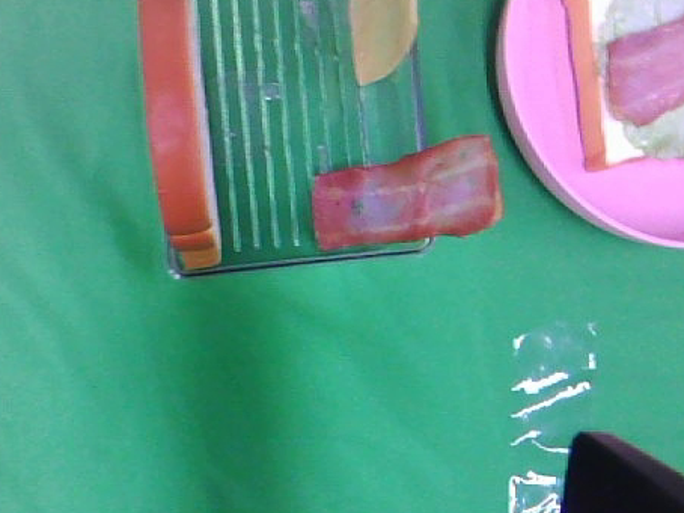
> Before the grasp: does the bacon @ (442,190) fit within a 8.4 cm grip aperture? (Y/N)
Y.
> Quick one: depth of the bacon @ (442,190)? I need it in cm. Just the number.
35
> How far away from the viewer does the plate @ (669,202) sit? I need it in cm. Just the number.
43
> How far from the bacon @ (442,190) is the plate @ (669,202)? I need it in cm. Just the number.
17
